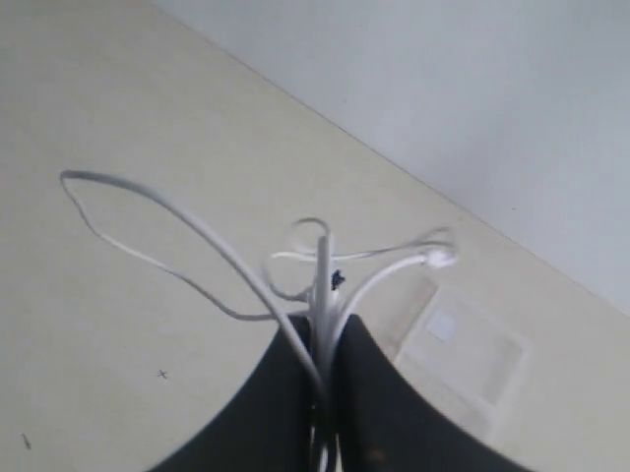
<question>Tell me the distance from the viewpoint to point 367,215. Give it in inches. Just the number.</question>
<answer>22.9</answer>
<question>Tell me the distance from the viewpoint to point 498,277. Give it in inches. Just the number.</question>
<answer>22.4</answer>
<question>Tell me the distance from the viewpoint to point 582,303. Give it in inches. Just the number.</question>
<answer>22.6</answer>
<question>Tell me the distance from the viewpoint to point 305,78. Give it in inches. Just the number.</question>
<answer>24.9</answer>
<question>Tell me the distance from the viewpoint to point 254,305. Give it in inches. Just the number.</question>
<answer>18.9</answer>
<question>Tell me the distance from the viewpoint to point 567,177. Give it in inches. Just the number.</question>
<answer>19.6</answer>
